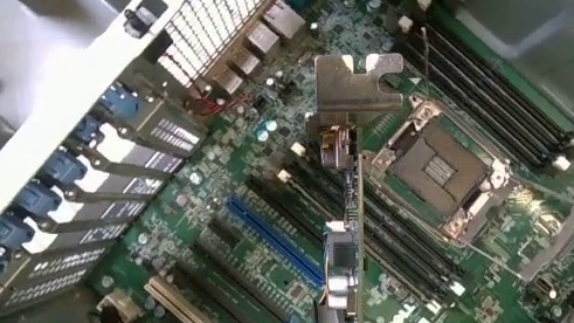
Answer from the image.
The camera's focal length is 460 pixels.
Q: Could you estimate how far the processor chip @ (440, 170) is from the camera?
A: 0.331 meters.
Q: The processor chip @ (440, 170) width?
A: 0.055 meters.
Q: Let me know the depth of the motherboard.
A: 0.332 meters.
